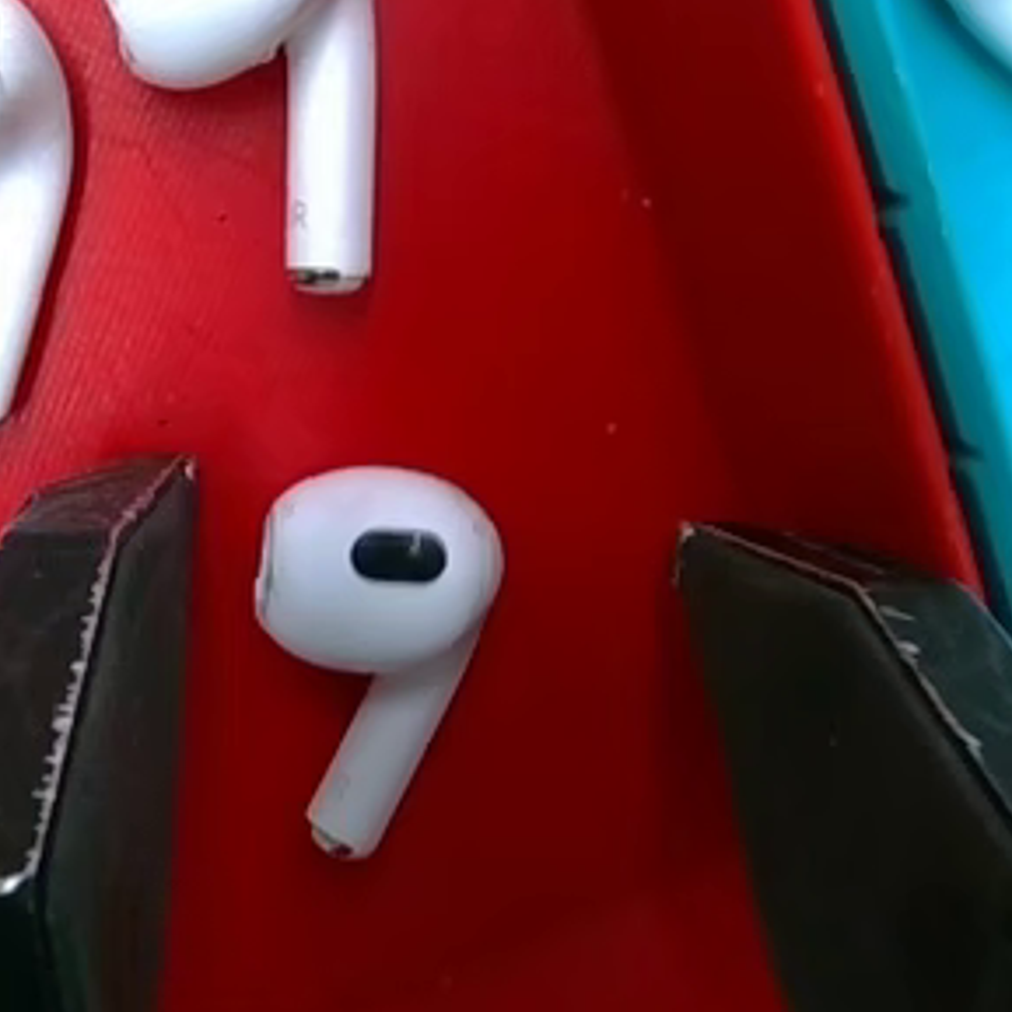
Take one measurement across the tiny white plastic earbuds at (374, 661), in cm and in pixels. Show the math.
Real size ~ 1.7 cm
Edges: (255, 616), (455, 693)
Size in the image = sqrt((455 - 255)**2 + (693 - 616)**2) = 214 px
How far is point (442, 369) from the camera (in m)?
0.105
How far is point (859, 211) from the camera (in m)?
0.076
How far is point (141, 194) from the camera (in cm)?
9.9
